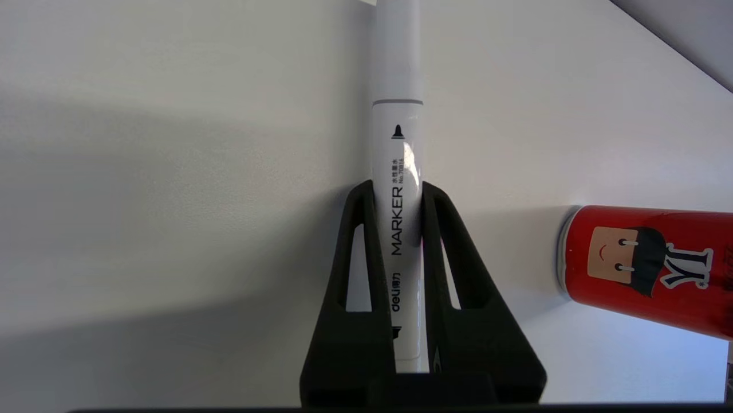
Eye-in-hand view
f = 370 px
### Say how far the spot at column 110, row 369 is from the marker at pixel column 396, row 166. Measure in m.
0.096 m.

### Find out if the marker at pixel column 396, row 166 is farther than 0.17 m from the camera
No.

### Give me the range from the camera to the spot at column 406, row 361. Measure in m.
0.118 m.

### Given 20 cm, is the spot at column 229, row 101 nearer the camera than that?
Yes.

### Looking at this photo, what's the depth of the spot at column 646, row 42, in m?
0.278 m.

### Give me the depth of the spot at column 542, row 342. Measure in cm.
21.1 cm.

